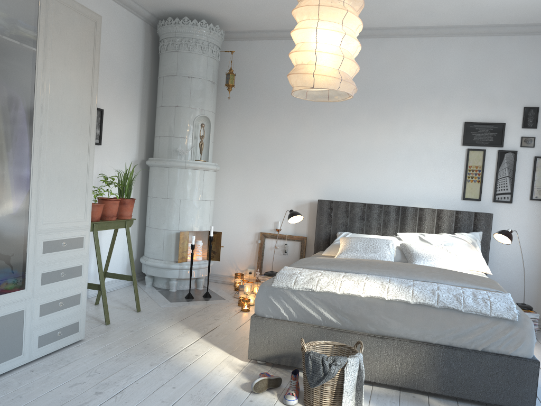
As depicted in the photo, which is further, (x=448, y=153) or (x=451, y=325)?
(x=448, y=153)

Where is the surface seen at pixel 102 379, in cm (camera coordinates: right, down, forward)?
(-94, 94, 262)

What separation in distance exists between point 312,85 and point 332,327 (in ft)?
4.86

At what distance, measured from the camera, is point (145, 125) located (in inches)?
198

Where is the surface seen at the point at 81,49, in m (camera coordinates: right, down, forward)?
(-1.19, -1.02, 2.94)

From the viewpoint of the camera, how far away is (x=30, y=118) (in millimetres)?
3855

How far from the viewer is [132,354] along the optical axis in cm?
301

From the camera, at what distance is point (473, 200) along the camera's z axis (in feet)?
15.1

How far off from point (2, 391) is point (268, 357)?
57.6 inches

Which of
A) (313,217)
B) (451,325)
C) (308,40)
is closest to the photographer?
(308,40)

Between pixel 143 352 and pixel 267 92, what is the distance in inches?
125

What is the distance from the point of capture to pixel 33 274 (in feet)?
8.90

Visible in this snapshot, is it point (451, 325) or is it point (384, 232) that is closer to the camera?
point (451, 325)

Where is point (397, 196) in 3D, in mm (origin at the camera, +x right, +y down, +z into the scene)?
(1305, -151, 4812)

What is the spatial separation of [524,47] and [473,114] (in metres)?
0.75

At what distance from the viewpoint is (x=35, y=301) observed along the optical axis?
2.75 metres

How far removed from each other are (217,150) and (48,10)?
9.29 feet

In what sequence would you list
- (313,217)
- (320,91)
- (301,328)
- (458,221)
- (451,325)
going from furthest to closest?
(313,217)
(458,221)
(301,328)
(451,325)
(320,91)

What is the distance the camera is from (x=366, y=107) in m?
4.88

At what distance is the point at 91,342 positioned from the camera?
10.4ft

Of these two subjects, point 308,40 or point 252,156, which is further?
point 252,156

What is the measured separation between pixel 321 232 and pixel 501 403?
2568 millimetres

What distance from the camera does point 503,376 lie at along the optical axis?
256 centimetres
